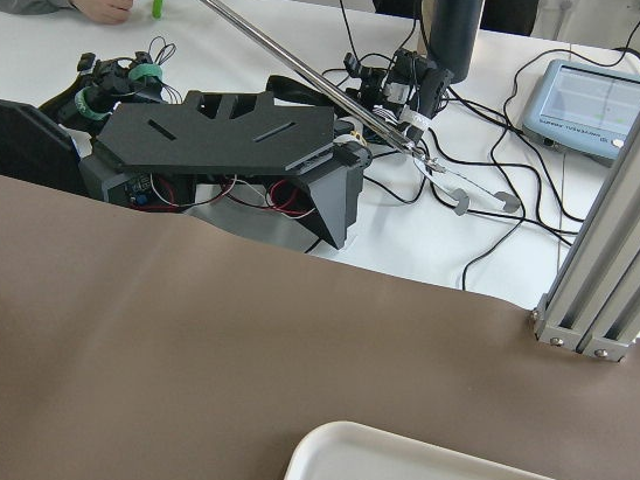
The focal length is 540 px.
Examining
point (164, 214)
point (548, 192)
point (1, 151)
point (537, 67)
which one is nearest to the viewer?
point (164, 214)

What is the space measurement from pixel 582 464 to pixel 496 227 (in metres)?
0.338

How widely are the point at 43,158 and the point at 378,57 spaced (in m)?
0.559

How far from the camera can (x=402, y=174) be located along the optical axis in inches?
28.06

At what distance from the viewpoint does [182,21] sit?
1006 mm

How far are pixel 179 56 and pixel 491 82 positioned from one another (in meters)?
0.523

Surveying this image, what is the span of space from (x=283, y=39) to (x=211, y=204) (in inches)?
17.14

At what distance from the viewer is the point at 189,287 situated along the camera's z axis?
459mm

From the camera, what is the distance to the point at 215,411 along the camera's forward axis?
38.6 centimetres

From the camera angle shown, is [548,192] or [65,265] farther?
[548,192]

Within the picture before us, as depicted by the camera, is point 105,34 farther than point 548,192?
Yes

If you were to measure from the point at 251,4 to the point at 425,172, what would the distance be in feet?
1.962

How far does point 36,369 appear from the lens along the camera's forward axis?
16.19 inches

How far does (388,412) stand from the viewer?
0.382 m

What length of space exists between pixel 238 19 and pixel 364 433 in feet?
2.286

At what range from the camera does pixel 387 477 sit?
1.152 ft

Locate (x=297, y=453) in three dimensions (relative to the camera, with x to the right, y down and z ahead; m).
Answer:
(-0.015, 0.138, 0.351)

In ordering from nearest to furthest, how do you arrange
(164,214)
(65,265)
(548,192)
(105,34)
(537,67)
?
(65,265)
(164,214)
(548,192)
(537,67)
(105,34)

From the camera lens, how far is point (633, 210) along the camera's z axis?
0.309m

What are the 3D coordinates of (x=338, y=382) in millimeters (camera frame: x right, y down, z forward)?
(13, 105, 399)

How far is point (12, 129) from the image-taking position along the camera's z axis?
580mm

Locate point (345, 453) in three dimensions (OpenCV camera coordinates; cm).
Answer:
(1.7, 14.3, 36.2)
